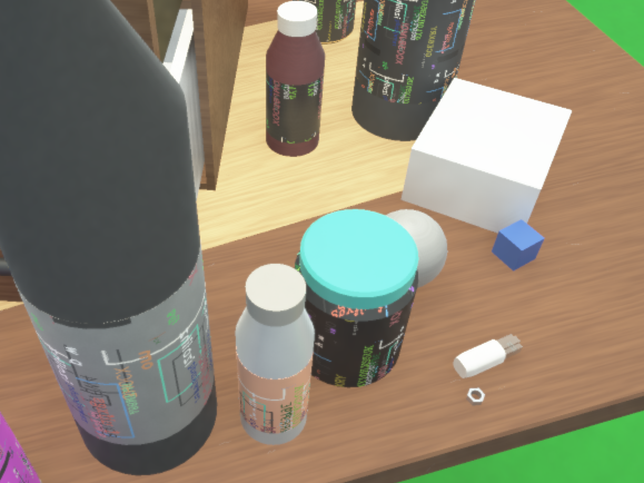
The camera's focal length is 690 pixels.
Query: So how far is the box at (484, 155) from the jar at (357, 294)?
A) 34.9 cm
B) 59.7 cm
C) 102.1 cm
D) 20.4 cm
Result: D
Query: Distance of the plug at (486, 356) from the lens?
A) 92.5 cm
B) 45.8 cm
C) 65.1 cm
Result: B
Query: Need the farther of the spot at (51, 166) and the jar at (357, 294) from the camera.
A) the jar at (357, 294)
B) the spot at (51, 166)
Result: A
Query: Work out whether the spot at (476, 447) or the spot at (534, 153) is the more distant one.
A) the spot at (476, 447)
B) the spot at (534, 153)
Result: B
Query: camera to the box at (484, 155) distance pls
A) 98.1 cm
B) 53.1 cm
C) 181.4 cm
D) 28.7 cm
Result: B
